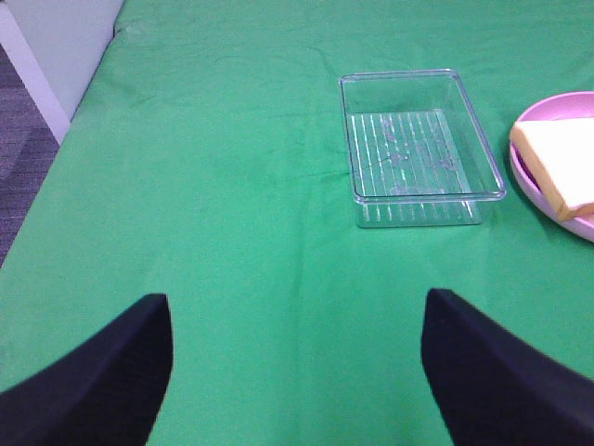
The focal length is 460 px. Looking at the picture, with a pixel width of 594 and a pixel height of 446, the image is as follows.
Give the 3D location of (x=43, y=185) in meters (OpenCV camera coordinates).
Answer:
(-0.270, -0.019, 0.496)

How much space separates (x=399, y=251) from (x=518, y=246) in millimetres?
108

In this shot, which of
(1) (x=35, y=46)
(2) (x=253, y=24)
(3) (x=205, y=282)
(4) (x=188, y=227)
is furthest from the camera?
(2) (x=253, y=24)

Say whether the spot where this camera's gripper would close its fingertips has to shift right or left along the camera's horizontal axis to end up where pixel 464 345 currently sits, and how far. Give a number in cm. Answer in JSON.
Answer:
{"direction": "right", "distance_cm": 3.5}

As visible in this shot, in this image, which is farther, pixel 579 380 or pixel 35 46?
pixel 35 46

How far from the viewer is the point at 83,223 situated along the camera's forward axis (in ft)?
1.502

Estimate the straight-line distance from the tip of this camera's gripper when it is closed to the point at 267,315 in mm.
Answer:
273

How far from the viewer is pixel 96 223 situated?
0.457 meters

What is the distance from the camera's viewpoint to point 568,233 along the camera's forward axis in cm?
43.0

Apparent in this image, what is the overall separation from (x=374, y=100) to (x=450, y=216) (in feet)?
0.603

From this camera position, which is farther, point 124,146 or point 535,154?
point 124,146

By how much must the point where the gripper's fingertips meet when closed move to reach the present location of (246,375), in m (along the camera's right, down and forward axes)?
(-0.037, 0.101, 0.233)

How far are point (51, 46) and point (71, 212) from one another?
0.694ft

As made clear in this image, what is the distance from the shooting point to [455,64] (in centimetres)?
61.6

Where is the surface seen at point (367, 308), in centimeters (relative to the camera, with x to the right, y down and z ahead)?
(6.1, 8.9, 38.7)

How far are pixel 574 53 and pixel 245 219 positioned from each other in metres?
0.508

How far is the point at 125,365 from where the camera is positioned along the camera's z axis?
0.091 m

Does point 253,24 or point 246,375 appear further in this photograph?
point 253,24

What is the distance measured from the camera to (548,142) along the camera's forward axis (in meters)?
0.438

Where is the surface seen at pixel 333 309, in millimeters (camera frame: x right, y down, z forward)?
(33, 90, 387)

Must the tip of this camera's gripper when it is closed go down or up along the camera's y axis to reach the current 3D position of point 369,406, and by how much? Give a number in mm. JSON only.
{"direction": "down", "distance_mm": 117}

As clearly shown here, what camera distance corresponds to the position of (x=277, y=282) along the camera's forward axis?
1.332 ft

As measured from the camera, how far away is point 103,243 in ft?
1.445

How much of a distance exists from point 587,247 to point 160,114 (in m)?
0.479

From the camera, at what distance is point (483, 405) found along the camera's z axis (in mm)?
89

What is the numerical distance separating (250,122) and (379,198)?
218 mm

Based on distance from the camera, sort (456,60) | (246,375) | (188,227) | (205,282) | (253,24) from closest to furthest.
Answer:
(246,375)
(205,282)
(188,227)
(456,60)
(253,24)
